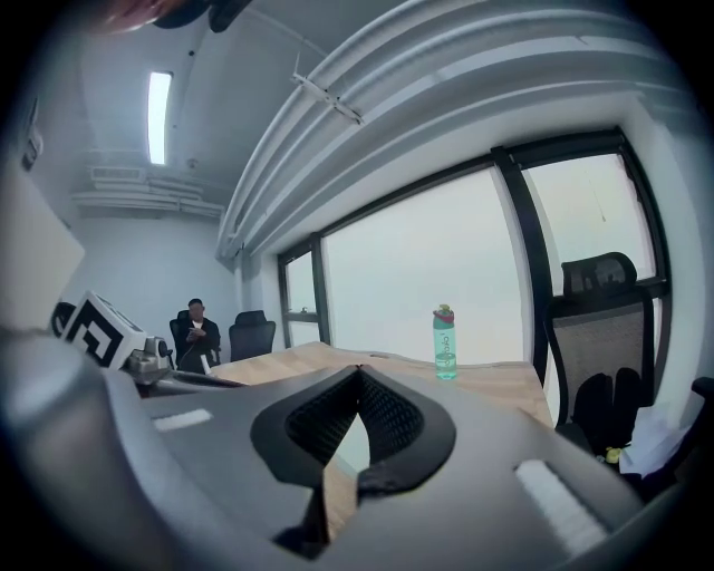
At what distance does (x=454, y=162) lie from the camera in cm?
79.3

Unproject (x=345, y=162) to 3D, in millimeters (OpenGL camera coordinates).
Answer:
(-105, 835, -1021)

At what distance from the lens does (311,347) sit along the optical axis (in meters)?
1.160

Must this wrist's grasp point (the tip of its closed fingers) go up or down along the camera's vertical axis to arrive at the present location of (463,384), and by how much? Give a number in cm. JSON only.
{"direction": "down", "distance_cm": 29.0}

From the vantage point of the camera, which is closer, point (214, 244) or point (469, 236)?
point (469, 236)

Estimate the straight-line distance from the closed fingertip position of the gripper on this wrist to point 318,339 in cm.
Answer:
183.2

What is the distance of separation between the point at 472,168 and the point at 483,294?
0.740m

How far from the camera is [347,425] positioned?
0.092 meters

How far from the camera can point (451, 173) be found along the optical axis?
84.1 cm

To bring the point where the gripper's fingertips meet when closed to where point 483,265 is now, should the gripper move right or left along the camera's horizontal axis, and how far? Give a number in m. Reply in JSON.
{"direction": "right", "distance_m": 0.691}

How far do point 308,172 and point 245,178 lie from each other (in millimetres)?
464

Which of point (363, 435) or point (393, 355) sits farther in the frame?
point (393, 355)

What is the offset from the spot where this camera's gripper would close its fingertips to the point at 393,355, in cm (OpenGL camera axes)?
(18.5, -34.4, -75.0)

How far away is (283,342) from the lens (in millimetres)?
2165

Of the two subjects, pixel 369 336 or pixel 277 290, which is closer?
pixel 369 336

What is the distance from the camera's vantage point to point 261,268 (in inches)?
82.43

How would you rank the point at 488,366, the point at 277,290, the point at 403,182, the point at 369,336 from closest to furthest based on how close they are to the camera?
1. the point at 488,366
2. the point at 403,182
3. the point at 369,336
4. the point at 277,290

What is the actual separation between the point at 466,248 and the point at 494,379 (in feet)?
2.317

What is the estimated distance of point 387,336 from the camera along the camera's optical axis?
1.230 meters

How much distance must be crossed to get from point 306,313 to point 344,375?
1.932m

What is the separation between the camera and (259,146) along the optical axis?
29.51 inches

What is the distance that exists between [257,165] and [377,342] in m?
1.558

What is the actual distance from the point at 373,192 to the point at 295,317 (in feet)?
5.725

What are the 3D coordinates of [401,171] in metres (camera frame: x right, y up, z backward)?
(0.244, 0.667, -0.887)

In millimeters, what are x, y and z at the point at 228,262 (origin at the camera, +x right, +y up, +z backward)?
(-2285, 336, -2452)

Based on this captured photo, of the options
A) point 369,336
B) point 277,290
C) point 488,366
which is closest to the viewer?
point 488,366

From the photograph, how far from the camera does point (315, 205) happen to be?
4.169 feet
